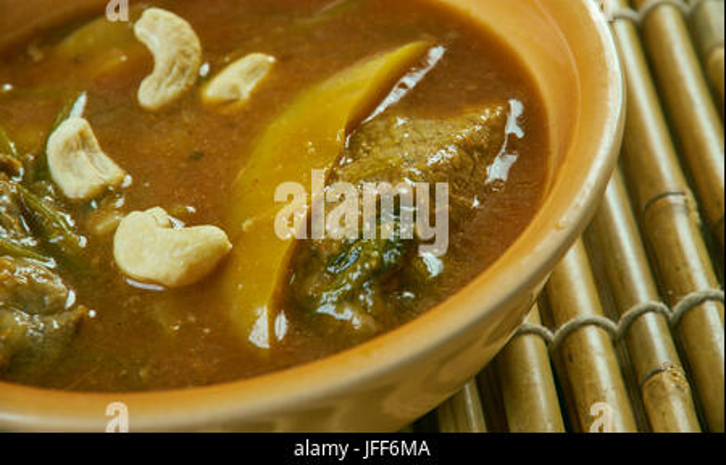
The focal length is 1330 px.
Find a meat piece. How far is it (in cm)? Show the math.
Position in the image: (396, 257)
Endpoints: (318, 326), (492, 105)
Size in the image = √((492 − 318)² + (326 − 105)²) = 281 px
Physical size ≈ 5.8 cm
Depth = focal length × physical size / size in the image = 1330 × 5.8 / 281 = 27.5 cm
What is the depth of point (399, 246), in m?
0.259
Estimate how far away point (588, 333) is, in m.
0.299
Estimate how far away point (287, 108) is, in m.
0.298
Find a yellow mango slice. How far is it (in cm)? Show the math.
Position in the image: (296, 162)
Endpoints: (228, 307), (415, 42)
Size in the image = √((415 − 228)² + (307 − 42)²) = 324 px
Physical size ≈ 6.8 cm
Depth = focal length × physical size / size in the image = 1330 × 6.8 / 324 = 27.9 cm
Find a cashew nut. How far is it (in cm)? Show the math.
Position in the image: (166, 249)
Endpoints: (113, 242), (225, 255)
Size in the image = √((225 − 113)² + (255 − 242)²) = 113 px
Physical size ≈ 2.2 cm
Depth = focal length × physical size / size in the image = 1330 × 2.2 / 113 = 25.9 cm
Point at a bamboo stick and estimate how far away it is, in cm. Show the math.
Position in the image: (647, 326)
Endpoints: (615, 175), (676, 430)
Size in the image = √((676 − 615)² + (430 − 175)²) = 262 px
Physical size ≈ 5.9 cm
Depth = focal length × physical size / size in the image = 1330 × 5.9 / 262 = 30.0 cm
